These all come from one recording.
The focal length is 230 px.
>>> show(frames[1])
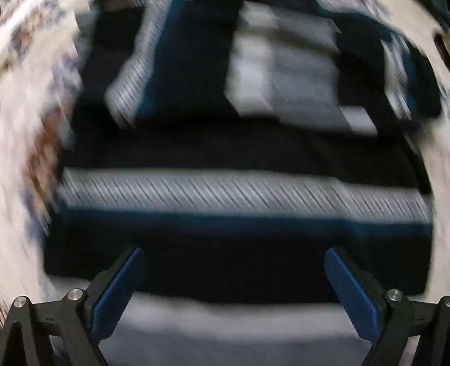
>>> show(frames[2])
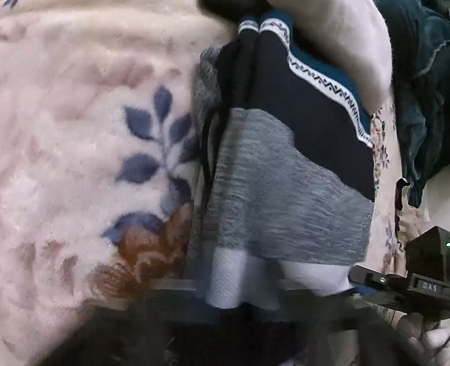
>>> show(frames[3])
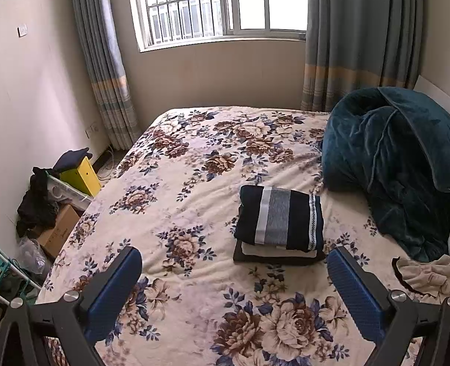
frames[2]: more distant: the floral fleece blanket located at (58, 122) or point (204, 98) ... Point (204, 98).
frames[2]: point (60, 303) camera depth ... 0.101 m.
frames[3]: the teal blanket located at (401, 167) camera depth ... 0.717 m.
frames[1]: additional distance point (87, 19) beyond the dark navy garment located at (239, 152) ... 0.036 m.
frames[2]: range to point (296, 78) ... 0.154 m.
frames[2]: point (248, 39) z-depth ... 0.146 m.
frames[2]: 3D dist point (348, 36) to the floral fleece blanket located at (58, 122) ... 0.264 m.
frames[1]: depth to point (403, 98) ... 0.176 m.
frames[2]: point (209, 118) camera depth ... 0.161 m.
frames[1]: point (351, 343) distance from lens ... 0.146 m.
